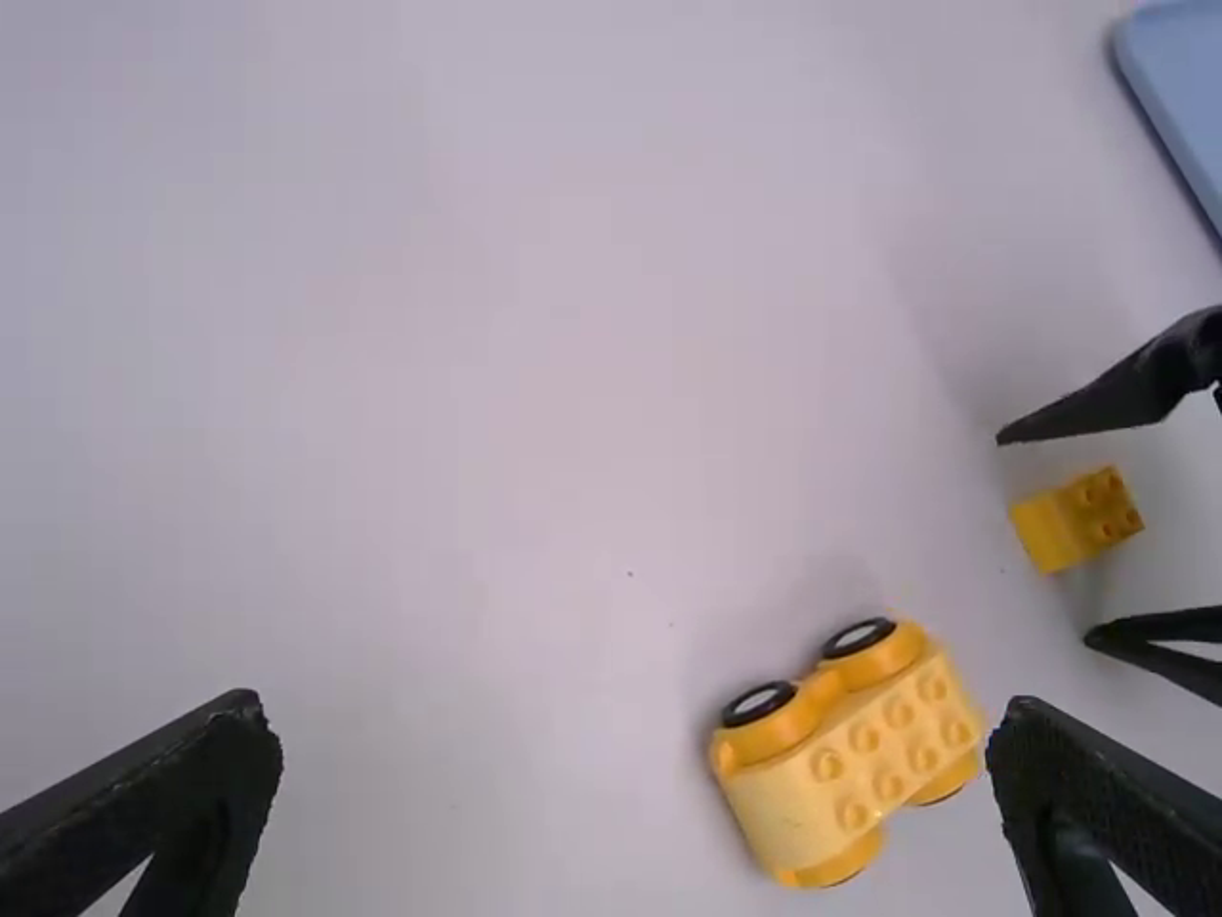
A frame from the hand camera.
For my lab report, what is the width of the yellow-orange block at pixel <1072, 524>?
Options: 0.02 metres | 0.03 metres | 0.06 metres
0.03 metres
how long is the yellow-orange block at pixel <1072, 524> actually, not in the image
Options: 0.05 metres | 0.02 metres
0.05 metres
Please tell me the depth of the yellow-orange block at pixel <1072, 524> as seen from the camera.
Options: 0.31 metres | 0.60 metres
0.31 metres
